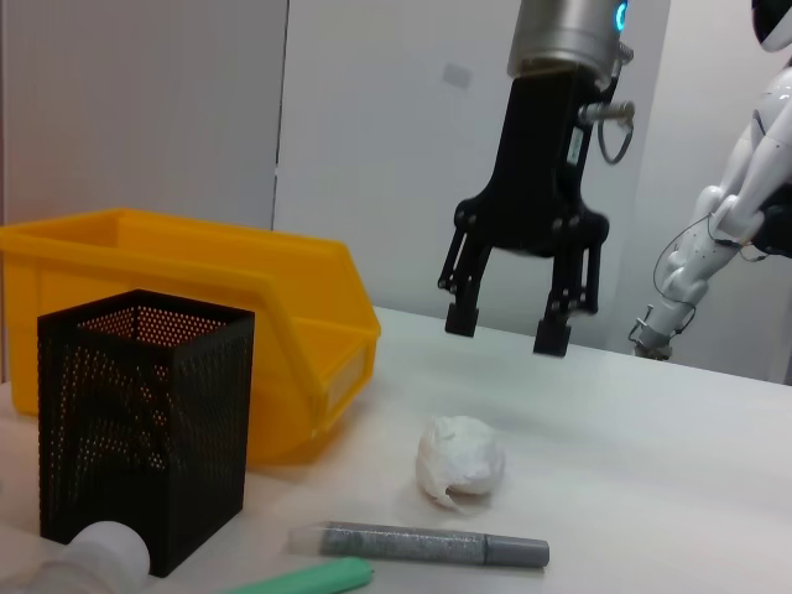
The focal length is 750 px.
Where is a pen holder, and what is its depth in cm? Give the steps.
Pixel: (144, 371)
Opposite edges: (40, 428), (246, 438)
Size in pixels = √((246 - 40)² + (438 - 428)²) = 206 px
True size ≈ 9.7 cm
Depth = focal length · true size / size in pixels = 750 · 9.7 / 206 = 35.3 cm
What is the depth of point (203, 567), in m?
0.355
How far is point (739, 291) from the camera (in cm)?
253.8
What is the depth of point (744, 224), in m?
1.810
